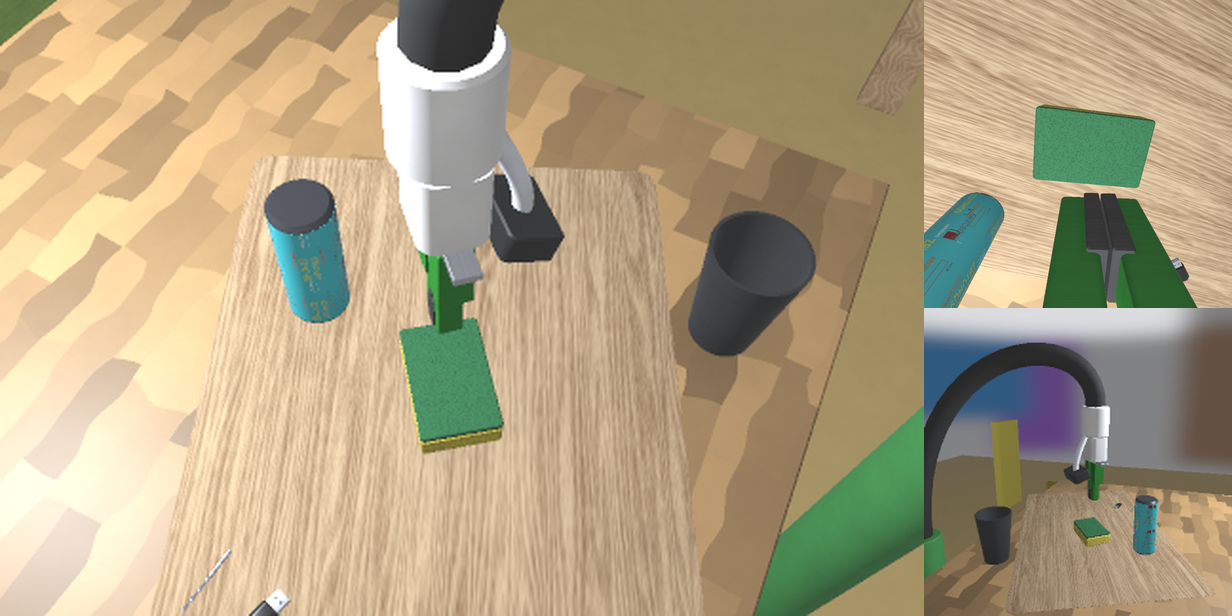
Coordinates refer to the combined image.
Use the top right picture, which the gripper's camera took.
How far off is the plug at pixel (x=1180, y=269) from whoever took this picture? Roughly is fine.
That's 0.23 m.
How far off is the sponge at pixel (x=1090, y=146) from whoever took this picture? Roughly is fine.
That's 0.15 m.
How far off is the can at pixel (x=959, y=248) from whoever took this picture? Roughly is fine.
That's 0.13 m.
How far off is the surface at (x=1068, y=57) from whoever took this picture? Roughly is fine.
That's 0.15 m.
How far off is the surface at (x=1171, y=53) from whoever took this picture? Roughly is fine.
That's 0.16 m.
